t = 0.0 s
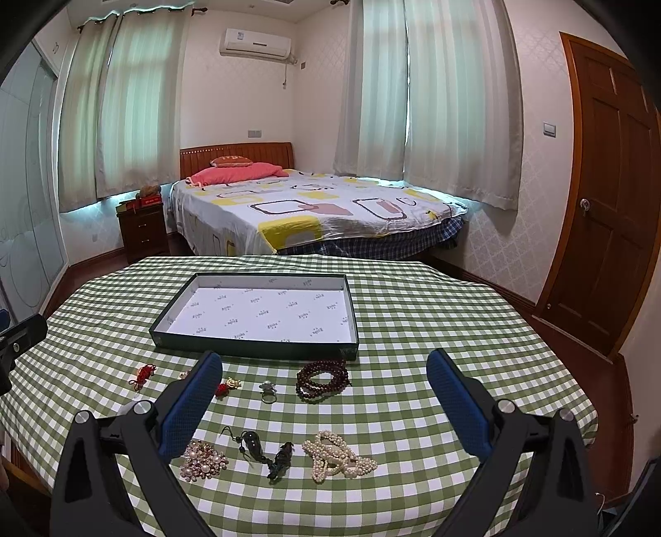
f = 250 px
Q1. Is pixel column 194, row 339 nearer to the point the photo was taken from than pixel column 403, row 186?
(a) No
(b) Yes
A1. b

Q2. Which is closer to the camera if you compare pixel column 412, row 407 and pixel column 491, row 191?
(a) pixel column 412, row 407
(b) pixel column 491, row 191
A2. a

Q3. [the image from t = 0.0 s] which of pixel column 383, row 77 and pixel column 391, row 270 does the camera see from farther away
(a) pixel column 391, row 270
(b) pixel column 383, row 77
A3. b

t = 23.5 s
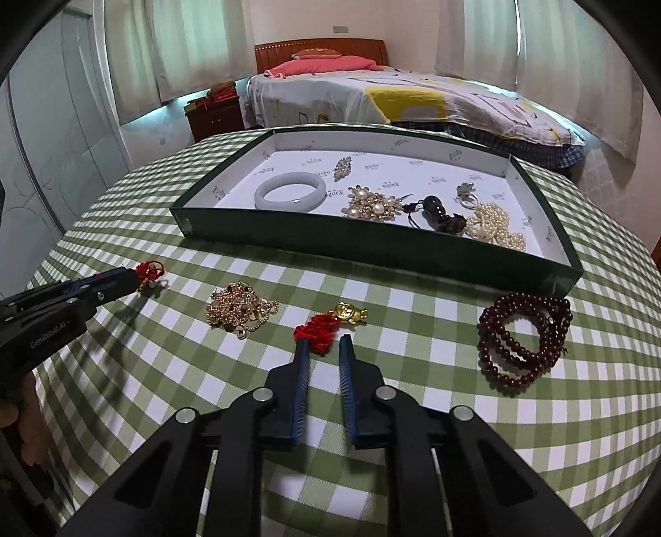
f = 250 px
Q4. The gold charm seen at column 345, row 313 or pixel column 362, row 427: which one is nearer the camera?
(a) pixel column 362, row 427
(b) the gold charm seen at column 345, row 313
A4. a

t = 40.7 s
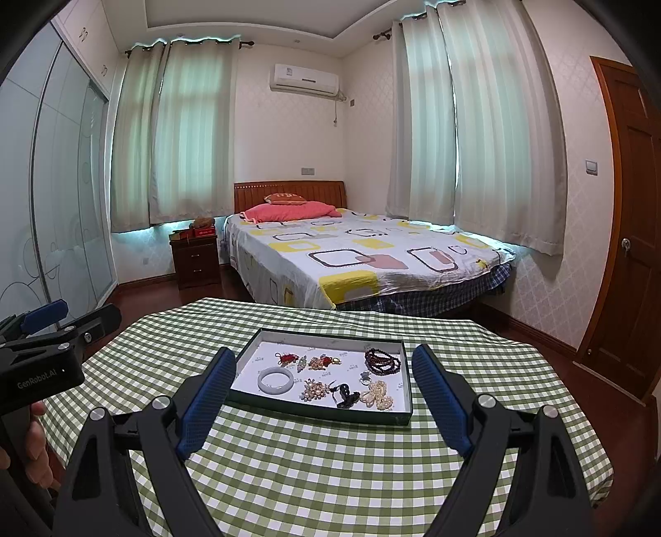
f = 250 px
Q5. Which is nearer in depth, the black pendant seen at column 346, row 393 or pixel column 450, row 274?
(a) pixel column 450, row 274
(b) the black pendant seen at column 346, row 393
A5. b

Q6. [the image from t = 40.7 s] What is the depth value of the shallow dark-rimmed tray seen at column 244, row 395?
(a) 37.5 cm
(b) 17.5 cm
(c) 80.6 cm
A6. a

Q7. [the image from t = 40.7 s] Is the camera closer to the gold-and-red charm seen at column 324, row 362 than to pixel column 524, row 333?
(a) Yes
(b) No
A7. a

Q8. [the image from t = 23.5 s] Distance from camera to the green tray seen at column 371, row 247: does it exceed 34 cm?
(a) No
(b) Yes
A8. a

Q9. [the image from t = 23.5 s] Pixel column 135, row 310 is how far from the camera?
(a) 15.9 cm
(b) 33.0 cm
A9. a

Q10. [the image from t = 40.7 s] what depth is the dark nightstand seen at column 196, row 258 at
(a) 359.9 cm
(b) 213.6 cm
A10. b

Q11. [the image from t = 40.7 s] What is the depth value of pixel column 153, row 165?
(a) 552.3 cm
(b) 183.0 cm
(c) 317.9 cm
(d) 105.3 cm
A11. b

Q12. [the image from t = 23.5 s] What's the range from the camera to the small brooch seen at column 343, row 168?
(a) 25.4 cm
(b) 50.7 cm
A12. a

